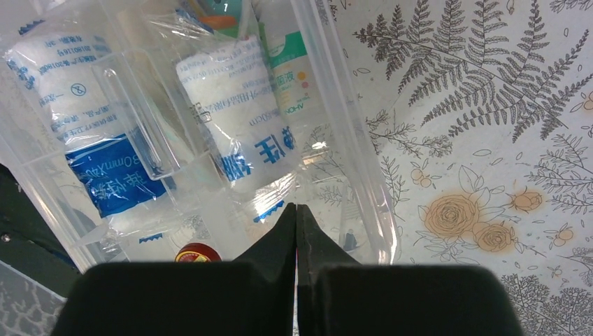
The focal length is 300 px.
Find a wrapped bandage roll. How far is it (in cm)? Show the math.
Location: (238, 113)
Edge pixels: (214, 48), (263, 186)
Span in pixels = √((263 − 214)² + (186 − 48)²) = 146 px
True span ≈ 5.0 cm
Depth = focal length × true span ÷ span in pixels = 300 × 5.0 ÷ 146 = 10.3 cm
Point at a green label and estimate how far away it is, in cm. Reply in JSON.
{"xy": [294, 78], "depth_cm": 18.0}
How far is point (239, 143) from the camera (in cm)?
10.5
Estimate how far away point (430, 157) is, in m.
0.235
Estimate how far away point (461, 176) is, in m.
0.237
